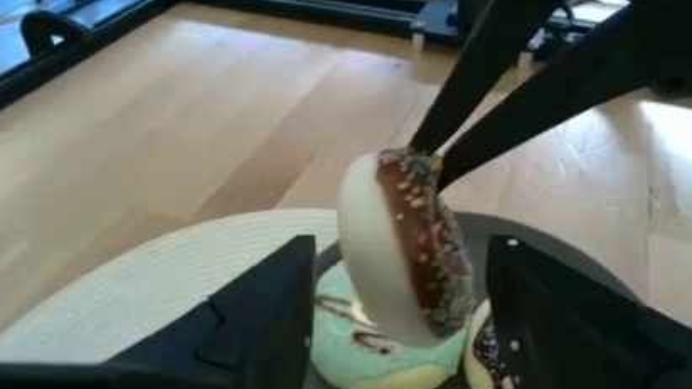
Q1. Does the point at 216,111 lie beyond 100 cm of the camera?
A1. no

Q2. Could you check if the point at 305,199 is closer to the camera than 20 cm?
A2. no

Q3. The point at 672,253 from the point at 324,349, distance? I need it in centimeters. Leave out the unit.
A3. 23.2

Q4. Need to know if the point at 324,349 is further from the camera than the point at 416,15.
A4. no

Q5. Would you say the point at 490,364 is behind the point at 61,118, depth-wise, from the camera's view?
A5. no

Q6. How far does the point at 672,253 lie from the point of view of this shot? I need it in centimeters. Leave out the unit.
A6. 34.1

